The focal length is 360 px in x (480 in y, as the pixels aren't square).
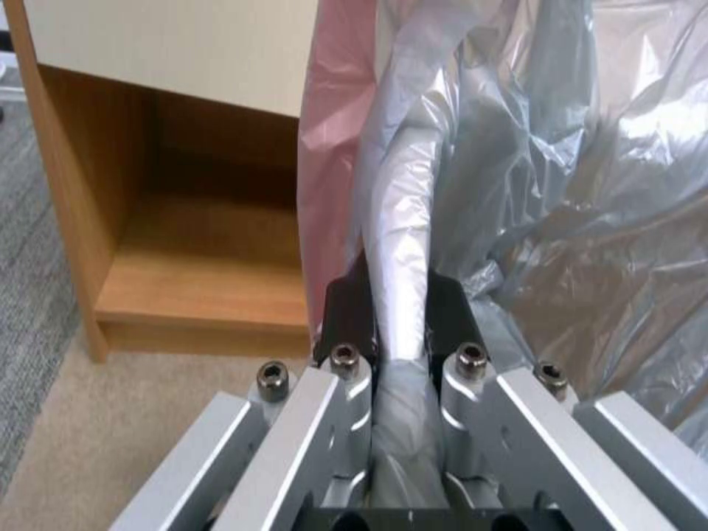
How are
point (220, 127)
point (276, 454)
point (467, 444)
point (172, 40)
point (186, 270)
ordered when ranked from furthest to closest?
point (220, 127) → point (186, 270) → point (172, 40) → point (467, 444) → point (276, 454)

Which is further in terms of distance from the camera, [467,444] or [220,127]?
[220,127]

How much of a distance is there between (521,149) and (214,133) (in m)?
0.58

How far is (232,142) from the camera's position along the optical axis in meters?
0.63

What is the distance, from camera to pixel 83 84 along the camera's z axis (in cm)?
33.8

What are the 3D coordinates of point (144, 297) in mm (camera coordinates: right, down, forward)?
(-247, 29, 425)

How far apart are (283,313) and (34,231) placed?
40.0 cm

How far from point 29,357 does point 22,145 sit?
381mm

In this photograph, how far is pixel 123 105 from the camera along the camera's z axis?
1.437 ft

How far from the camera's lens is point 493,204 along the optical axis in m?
0.16

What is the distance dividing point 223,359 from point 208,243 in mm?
124

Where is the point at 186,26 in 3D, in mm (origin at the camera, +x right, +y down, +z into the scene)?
(-124, -133, 266)

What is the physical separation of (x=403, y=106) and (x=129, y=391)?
1.462 ft

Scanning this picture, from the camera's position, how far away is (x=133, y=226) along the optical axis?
1.603ft

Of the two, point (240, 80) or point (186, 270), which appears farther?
point (186, 270)

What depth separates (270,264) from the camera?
51.3cm

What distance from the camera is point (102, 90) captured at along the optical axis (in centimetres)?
37.9

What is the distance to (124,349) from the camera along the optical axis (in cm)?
44.9

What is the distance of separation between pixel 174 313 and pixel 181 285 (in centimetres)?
3.5

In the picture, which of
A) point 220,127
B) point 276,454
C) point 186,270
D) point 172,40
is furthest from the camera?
point 220,127

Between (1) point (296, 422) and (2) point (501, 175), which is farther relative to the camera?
(2) point (501, 175)

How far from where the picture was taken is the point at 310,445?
0.07 m

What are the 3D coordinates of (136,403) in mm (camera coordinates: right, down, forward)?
(-255, 122, 420)
